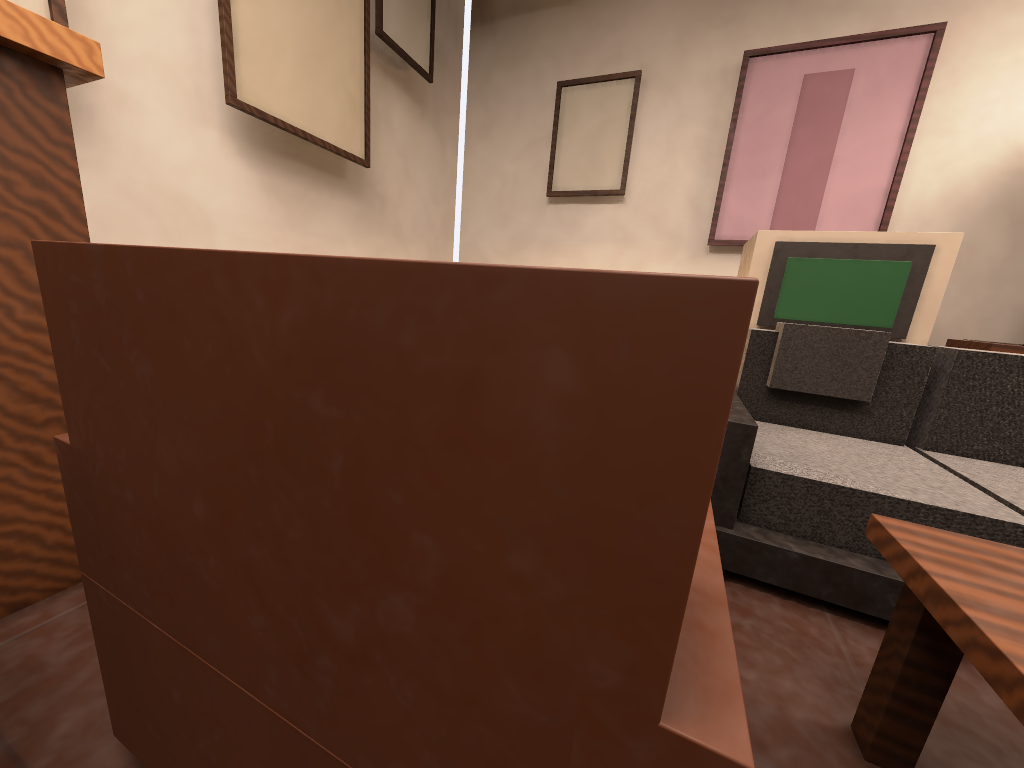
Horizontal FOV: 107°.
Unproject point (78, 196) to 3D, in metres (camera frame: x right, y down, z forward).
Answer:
(-1.027, -0.444, 0.893)

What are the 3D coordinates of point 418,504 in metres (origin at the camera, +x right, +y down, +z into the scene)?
(-0.068, 0.088, 0.274)

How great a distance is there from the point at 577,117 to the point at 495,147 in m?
0.700

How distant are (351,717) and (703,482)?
1.302 ft

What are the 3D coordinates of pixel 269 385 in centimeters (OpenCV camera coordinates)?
(-20.4, 0.1, 31.8)

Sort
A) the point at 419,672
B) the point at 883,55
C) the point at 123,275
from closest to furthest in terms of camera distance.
the point at 419,672 → the point at 123,275 → the point at 883,55

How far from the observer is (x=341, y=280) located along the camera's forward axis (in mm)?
266

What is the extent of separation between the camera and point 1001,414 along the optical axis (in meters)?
1.412

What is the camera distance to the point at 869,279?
1643 mm

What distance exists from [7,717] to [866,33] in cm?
408.7

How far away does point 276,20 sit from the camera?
5.321 ft

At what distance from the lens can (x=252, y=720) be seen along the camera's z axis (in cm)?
43.5

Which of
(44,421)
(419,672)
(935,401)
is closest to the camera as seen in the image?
(419,672)

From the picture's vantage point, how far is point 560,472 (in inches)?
8.83

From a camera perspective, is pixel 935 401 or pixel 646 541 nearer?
pixel 646 541

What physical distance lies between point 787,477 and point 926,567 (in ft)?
1.912

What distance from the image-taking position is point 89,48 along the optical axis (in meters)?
0.839

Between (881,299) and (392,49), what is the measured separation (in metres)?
2.872

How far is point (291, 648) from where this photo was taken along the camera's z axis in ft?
1.232

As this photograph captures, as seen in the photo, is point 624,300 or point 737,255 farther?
point 737,255

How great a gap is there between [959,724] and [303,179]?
120.43 inches

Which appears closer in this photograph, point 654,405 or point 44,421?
point 654,405

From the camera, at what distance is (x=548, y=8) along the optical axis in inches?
108.30
